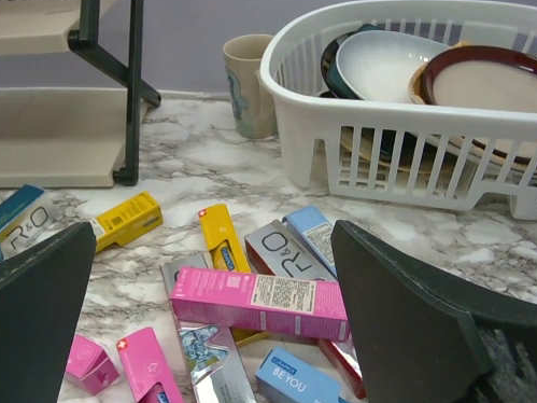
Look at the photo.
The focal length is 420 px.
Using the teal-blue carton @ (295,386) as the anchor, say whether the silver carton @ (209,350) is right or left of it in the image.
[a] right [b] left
b
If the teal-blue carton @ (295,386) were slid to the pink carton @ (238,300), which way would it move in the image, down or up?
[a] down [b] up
b
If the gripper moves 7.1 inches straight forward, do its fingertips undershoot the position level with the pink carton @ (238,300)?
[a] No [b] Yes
a
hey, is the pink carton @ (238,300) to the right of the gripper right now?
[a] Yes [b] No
a
